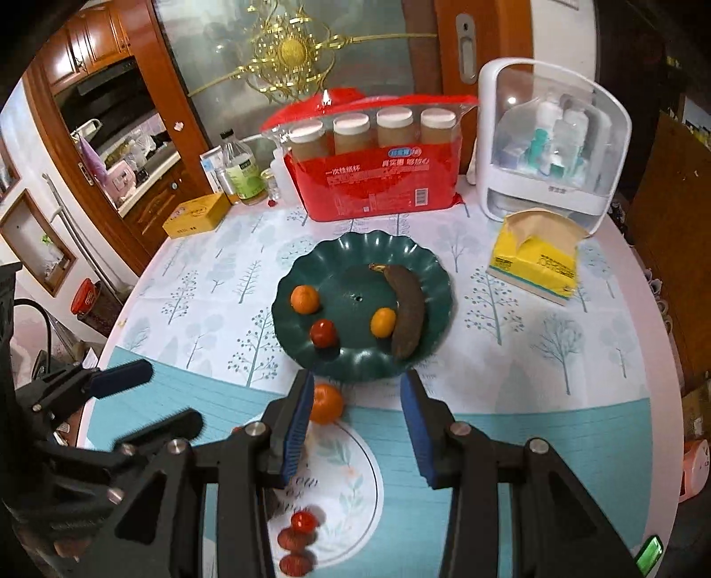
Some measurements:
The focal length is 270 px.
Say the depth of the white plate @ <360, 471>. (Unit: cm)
25.5
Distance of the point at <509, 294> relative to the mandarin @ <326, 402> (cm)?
28.6
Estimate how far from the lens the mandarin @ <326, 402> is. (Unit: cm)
27.3
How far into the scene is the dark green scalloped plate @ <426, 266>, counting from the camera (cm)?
37.2
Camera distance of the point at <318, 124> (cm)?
34.3
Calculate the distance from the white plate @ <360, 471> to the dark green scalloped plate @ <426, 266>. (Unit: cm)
27.9
